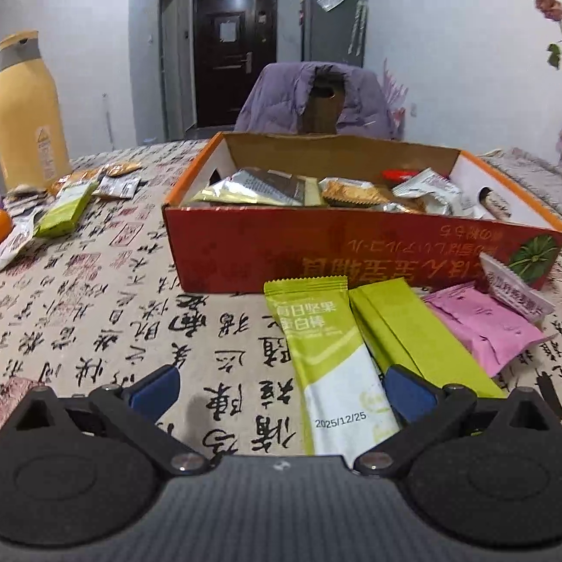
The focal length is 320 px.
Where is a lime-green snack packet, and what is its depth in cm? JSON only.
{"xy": [346, 414], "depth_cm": 13.5}
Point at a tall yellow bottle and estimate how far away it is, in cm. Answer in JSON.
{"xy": [25, 149], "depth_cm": 37.6}
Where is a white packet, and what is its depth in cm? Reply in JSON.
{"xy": [507, 287], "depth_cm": 17.6}
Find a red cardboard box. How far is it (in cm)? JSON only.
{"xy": [224, 248], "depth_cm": 20.7}
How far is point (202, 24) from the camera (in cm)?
325.0
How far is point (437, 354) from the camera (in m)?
0.140
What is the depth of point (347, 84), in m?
0.997
